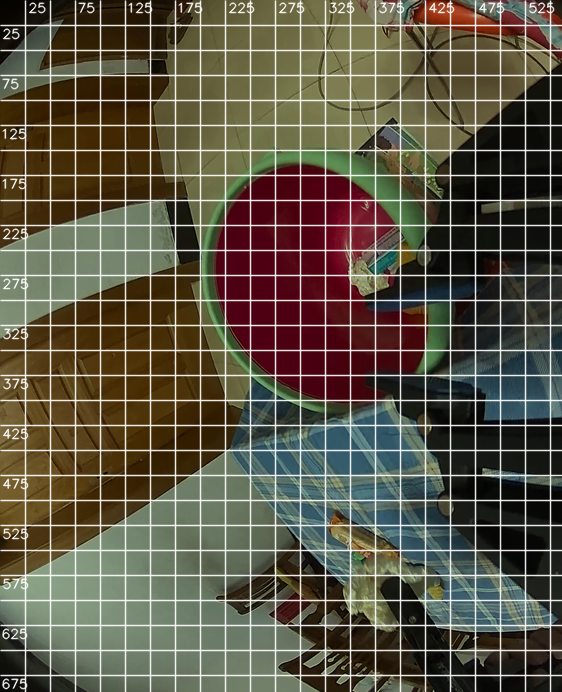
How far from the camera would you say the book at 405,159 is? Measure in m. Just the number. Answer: 0.308
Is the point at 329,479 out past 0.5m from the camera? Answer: Nope
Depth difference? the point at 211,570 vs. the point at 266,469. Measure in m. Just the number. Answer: 0.917
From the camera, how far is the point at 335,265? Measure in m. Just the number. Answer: 0.408
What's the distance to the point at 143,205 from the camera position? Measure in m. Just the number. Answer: 1.063
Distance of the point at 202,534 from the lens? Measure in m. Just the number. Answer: 1.282
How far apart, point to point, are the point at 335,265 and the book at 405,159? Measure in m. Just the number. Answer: 0.207
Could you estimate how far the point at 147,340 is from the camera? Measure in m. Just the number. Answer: 1.338
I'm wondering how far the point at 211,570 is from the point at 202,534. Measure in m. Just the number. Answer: 0.338
